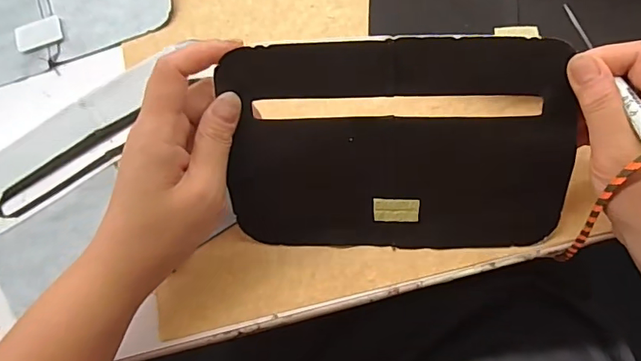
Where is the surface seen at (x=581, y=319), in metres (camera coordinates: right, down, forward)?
(0.266, 0.141, 0.464)

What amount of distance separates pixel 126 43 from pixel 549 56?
0.925ft

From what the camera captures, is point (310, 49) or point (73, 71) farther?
point (73, 71)

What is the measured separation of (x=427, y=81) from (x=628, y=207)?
0.12m

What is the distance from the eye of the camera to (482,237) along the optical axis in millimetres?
289

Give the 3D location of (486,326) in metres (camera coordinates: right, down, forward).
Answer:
(0.157, 0.137, 0.441)

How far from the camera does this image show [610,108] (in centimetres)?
21.5

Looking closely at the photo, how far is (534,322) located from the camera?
445 millimetres

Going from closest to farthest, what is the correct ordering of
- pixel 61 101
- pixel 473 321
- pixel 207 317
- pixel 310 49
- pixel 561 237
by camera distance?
pixel 310 49
pixel 561 237
pixel 207 317
pixel 61 101
pixel 473 321

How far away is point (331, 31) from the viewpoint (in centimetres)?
32.8

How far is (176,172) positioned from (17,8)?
0.726 feet

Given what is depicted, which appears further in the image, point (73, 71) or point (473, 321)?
point (473, 321)

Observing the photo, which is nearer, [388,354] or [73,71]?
[73,71]

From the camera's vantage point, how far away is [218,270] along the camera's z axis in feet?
1.04

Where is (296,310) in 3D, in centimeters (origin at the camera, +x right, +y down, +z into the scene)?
(-1.3, 8.0, 30.9)

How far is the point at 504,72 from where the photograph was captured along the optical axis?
9.36 inches

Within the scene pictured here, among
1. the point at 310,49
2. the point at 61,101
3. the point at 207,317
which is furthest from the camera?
the point at 61,101

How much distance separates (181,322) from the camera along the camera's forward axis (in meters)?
0.32

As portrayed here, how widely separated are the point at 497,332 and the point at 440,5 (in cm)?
30.5

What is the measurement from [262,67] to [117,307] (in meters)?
0.14

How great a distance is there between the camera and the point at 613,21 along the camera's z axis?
0.921 ft

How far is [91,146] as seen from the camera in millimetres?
344

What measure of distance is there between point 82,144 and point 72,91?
0.04 metres
